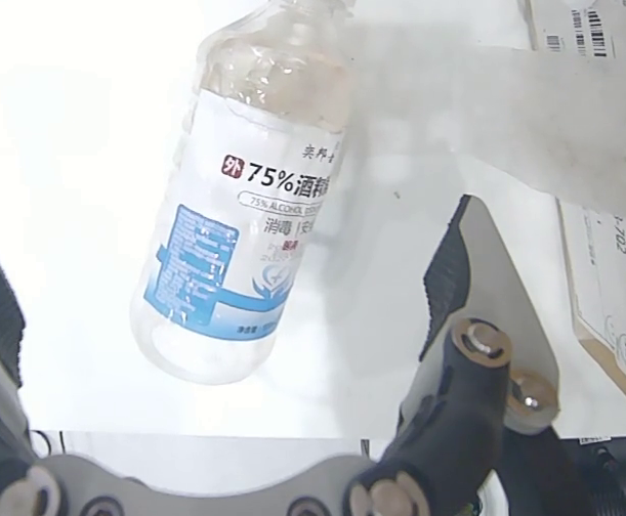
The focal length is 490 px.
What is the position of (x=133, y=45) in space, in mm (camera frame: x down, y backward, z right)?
(-97, -205, -81)

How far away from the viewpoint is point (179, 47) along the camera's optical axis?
0.679 feet

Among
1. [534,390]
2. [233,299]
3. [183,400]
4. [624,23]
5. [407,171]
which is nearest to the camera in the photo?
[534,390]

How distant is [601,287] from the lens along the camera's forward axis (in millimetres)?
223

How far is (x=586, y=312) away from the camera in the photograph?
24.8 centimetres

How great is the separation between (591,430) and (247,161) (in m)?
0.242

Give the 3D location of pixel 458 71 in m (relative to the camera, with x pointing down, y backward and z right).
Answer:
(-0.081, -0.217, 0.063)

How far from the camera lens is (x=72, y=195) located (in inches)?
9.25

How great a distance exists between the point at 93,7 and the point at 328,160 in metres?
0.132

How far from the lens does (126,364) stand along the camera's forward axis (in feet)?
0.913

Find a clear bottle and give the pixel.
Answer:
(252,168)

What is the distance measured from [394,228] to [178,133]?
0.371 feet

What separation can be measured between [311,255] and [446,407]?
0.171m

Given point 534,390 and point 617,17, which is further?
point 617,17

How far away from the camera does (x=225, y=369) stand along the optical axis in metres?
0.203

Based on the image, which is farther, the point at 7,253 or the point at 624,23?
the point at 7,253

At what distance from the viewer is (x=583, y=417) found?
292 millimetres

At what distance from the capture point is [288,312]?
0.265 metres
